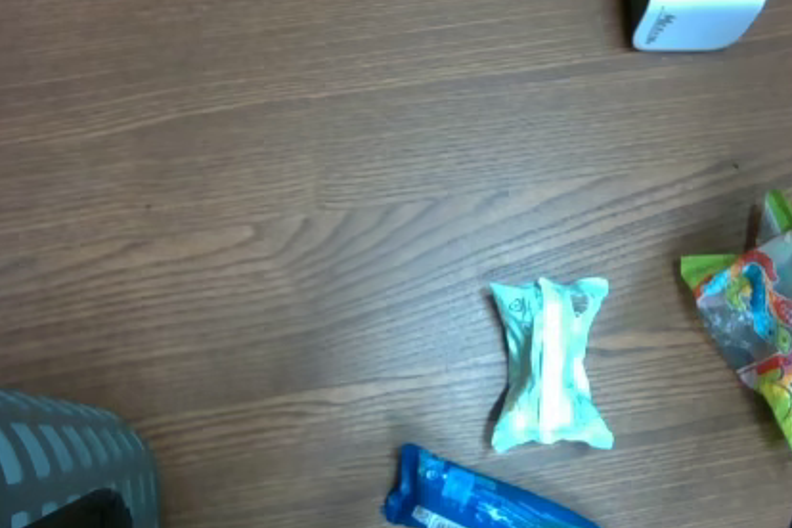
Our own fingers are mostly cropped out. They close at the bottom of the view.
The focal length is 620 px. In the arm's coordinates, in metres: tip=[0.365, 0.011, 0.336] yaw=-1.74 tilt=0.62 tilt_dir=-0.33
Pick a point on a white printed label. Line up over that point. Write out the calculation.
White printed label: pixel (440, 525)
Spot straight below the gripper: (389, 427)
Gap right in the image ≈ 0.034 m
Gap up in the image ≈ -0.061 m
Image right, in the arm's axes = (cos(yaw), sin(yaw)) = (cos(-1.74), sin(-1.74)) = (-0.168, -0.986)
Image up, in the arm's axes = (-sin(yaw), cos(yaw)) = (0.986, -0.168)
Move = gap right × image right + gap up × image up = 0.034 × (-0.168, -0.986) + (-0.061) × (0.986, -0.168) = (-0.066, -0.023) m
New position = tip + move = (0.365, 0.011) + (-0.066, -0.023) = (0.299, -0.012) m
Length of the move = √((-0.066)² + (-0.023)²) = 0.070 m
Already lined up (within 0.02 m)? 0.070 ≥ 0.02, so no
